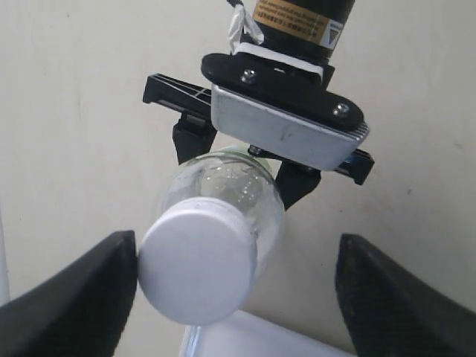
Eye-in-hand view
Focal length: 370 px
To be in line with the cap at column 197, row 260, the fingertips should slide 1.4 cm to the left.
